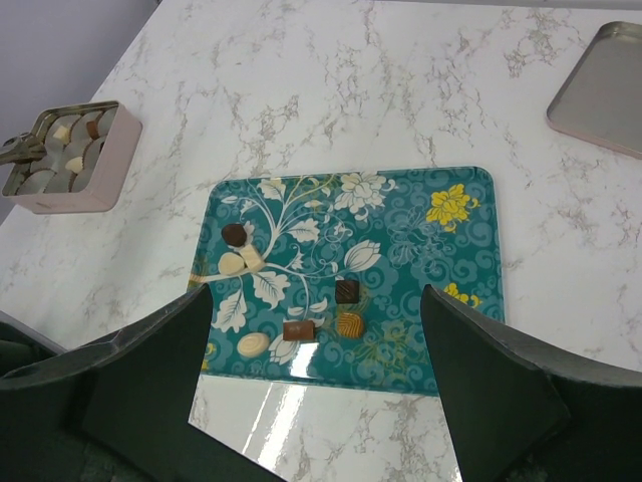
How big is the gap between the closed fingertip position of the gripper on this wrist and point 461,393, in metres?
0.06

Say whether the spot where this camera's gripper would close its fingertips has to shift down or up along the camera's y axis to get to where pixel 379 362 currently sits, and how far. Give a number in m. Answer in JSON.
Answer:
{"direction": "down", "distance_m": 0.108}

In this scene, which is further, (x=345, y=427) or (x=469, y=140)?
(x=469, y=140)

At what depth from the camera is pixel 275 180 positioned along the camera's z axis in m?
0.55

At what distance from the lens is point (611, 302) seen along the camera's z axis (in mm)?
389

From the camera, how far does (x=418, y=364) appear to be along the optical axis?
0.41 metres

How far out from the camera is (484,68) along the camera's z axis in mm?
545

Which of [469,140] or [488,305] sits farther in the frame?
[469,140]

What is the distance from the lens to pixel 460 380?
0.11 m

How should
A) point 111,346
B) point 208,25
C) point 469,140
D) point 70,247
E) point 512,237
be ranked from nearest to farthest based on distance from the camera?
point 111,346 < point 512,237 < point 469,140 < point 70,247 < point 208,25

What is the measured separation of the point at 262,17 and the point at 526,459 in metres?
0.81

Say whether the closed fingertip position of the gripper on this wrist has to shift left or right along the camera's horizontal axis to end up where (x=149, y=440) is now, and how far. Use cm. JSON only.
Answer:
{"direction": "left", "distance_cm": 4.0}

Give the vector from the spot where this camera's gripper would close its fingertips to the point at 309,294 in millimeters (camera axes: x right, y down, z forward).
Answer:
(-10, 43, 323)

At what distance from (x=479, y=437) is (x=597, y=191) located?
17.72 inches

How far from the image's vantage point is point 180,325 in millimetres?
116

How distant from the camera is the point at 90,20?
785mm

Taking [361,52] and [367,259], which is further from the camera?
[361,52]

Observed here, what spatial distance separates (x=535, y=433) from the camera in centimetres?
7.1

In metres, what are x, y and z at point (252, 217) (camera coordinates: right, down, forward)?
(-0.092, -0.034, 0.541)

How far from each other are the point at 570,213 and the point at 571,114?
0.451 feet

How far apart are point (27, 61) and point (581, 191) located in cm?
91.4

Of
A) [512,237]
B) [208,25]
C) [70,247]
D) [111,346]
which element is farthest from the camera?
[208,25]

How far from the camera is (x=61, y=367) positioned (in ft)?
0.25

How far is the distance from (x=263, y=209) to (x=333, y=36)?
33.4 cm

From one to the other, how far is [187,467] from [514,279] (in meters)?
0.41

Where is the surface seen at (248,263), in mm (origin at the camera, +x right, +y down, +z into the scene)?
(-90, 27, 496)

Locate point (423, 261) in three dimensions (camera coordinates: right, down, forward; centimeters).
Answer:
(12.1, 2.3, 45.2)
